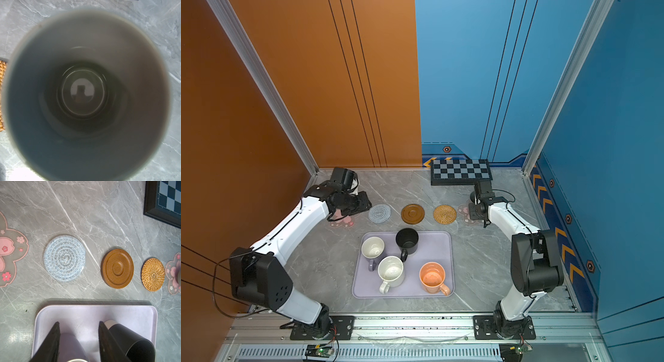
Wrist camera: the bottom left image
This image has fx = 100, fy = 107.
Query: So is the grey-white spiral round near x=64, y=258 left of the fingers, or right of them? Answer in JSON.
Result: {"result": "left"}
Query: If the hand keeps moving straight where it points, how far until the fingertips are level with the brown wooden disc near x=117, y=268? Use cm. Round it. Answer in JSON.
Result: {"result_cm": 21}
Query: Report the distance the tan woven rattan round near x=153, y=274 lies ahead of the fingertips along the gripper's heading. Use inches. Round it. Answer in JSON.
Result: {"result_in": 9}
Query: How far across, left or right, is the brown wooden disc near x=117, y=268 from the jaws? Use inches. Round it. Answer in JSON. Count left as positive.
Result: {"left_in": -5}
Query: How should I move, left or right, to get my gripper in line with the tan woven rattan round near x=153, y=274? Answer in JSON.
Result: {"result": "right"}
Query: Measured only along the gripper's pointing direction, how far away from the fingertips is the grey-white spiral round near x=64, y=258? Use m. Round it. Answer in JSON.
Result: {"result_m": 0.17}
